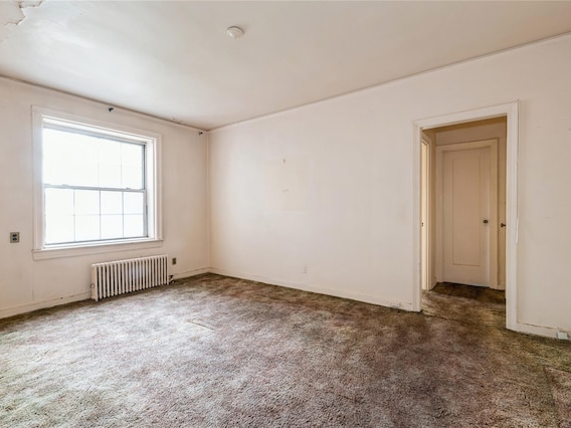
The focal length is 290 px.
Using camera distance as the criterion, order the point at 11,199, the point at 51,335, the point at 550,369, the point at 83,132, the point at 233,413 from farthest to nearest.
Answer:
the point at 83,132 > the point at 11,199 > the point at 51,335 > the point at 550,369 > the point at 233,413

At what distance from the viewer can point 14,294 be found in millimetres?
3410

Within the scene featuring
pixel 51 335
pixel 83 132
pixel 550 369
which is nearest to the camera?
pixel 550 369

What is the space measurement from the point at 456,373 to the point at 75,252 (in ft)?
14.5

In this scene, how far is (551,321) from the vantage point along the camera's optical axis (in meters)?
2.56

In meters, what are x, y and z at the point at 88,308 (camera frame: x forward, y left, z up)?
(3.60, 2.37, -1.15)

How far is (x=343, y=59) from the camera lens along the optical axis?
290 centimetres

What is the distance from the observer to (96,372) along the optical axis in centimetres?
218

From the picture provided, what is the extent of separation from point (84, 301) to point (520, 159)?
5.22m

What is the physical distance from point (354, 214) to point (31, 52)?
372cm

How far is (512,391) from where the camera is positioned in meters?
1.82

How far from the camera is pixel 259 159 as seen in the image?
4756 millimetres

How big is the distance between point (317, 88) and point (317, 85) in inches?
3.6

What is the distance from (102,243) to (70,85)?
2.03 meters

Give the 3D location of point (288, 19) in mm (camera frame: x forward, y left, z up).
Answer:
(2297, -22, 1530)

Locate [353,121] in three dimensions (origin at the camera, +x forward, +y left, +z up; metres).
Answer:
(3.73, -0.88, 1.20)

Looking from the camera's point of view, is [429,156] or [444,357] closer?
[444,357]

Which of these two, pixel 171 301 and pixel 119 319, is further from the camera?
pixel 171 301

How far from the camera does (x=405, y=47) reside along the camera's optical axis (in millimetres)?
2678

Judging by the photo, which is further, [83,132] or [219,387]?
[83,132]

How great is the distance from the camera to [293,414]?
1.67 meters

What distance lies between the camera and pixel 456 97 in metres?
3.00

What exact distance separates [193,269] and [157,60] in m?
3.47
